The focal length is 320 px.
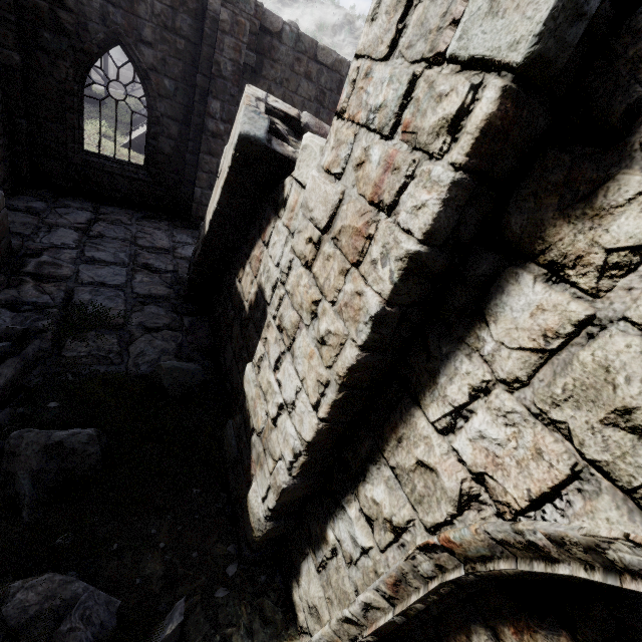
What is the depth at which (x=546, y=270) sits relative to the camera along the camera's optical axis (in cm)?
133

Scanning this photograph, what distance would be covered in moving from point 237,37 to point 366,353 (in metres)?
10.1

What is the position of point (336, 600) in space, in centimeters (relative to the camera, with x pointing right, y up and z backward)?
(12, -212, -244)

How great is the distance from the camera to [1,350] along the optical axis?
4.26 m

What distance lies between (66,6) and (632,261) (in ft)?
37.3

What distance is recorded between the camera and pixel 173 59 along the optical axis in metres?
8.34

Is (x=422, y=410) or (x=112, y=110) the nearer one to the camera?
(x=422, y=410)

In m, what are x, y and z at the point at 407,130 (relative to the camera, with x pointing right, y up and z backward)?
(0.43, 0.94, -1.59)

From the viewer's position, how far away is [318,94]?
10062 mm

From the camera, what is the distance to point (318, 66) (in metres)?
9.61

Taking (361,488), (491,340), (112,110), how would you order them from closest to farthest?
(491,340)
(361,488)
(112,110)

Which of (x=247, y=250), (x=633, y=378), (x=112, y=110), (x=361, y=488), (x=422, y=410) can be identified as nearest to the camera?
(x=633, y=378)

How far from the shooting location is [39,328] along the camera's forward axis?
5.09 metres

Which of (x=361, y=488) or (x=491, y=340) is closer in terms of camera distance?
(x=491, y=340)

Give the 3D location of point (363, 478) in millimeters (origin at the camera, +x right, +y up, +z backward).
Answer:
(299, -1106, -2248)

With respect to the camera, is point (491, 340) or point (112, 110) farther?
point (112, 110)

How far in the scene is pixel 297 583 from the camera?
2.96m

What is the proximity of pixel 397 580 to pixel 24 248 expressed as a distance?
8.64m

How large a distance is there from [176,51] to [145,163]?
3.00 m

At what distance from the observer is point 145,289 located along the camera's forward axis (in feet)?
22.7

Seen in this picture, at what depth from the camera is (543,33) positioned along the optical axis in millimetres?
1062

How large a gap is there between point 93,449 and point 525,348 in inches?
167

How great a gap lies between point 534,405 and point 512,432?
16 cm
